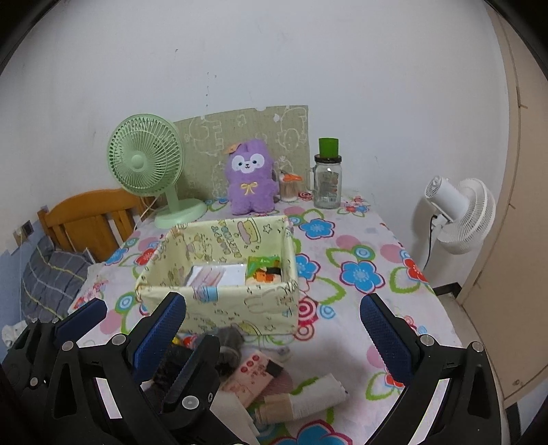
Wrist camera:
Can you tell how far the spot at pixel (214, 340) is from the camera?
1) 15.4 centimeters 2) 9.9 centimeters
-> 2
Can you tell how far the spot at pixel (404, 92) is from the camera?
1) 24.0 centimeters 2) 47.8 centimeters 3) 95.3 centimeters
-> 2
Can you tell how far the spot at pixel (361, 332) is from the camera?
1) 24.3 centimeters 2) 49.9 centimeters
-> 1
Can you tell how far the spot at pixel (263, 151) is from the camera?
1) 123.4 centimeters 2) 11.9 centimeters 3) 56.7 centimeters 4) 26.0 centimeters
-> 3
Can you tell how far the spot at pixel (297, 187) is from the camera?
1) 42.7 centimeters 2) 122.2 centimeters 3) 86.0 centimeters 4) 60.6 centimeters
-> 4
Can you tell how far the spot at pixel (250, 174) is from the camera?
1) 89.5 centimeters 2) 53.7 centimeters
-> 2
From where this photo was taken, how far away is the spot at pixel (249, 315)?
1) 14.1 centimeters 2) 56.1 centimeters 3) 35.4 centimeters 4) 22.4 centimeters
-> 4
